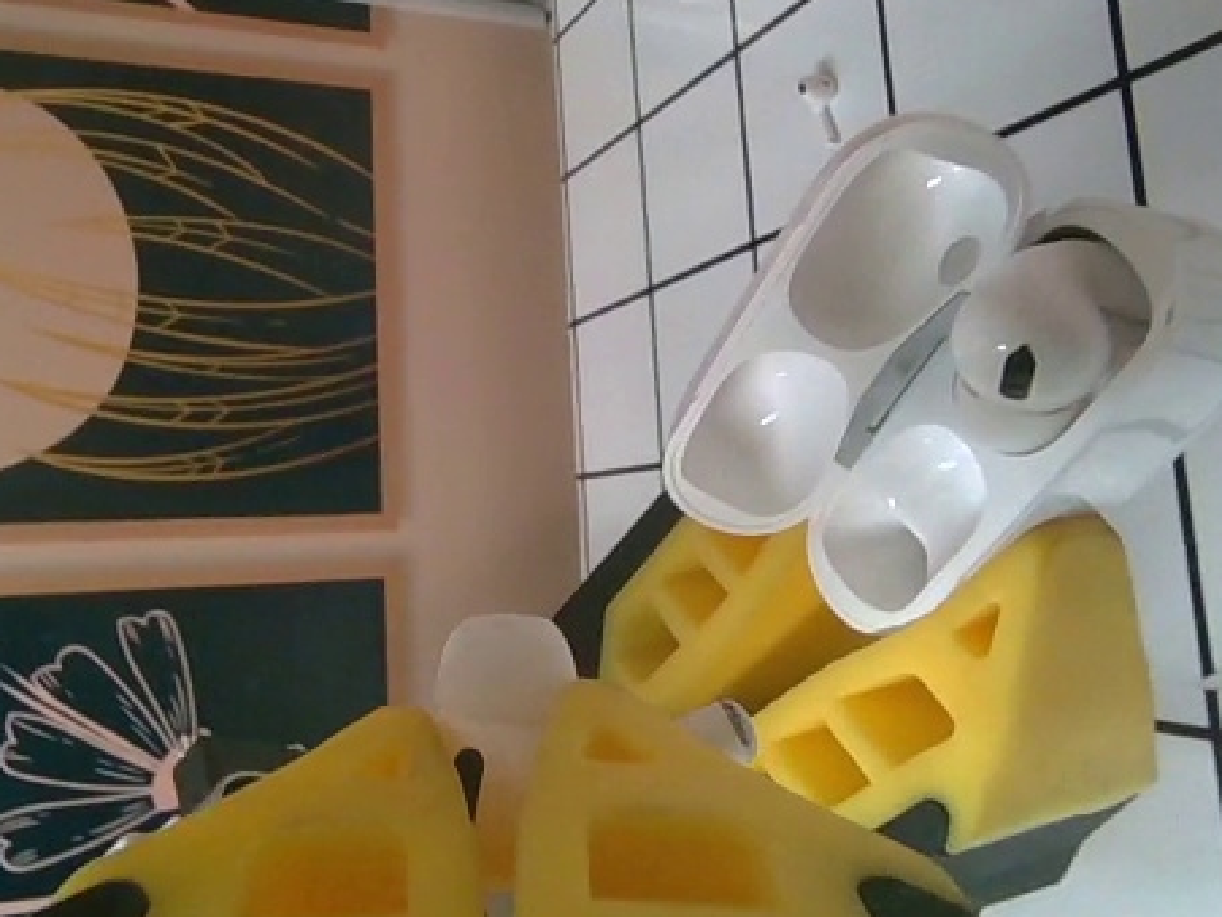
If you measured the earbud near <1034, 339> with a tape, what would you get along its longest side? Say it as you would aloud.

Two centimetres.

